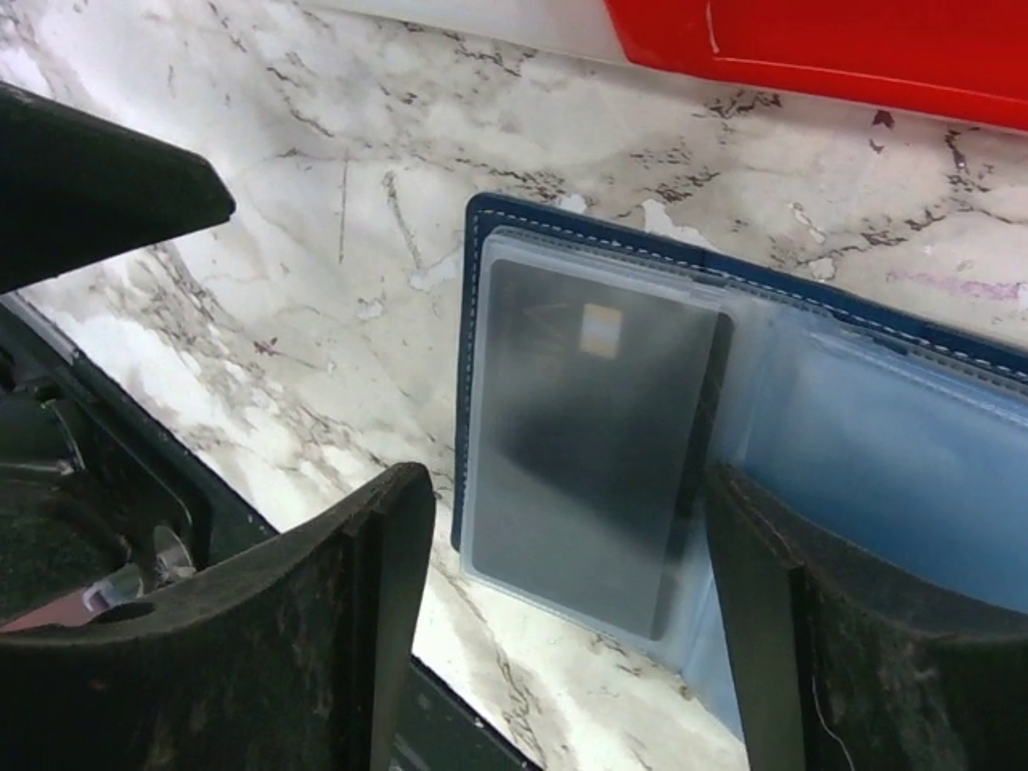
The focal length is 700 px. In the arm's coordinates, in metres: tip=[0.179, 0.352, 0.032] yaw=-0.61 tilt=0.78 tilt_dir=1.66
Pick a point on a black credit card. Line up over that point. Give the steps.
Black credit card: at (599, 354)
Spot straight below the gripper: (587, 465)
Gap right in the image ≈ 0.003 m
Gap up in the image ≈ 0.027 m
Image right, in the arm's axes = (cos(yaw), sin(yaw)) = (cos(-0.61), sin(-0.61)) = (0.820, -0.573)
Image up, in the arm's axes = (-sin(yaw), cos(yaw)) = (0.573, 0.820)
Move = gap right · image right + gap up · image up = 0.003 · (0.820, -0.573) + 0.027 · (0.573, 0.820) = (0.018, 0.020) m
New position = tip + move = (0.179, 0.352) + (0.018, 0.020) = (0.197, 0.372) m
Length of the move = √(0.018² + 0.020²) = 0.027 m
Already lined up (within 0.02 m)? 0.027 ≥ 0.02, so no
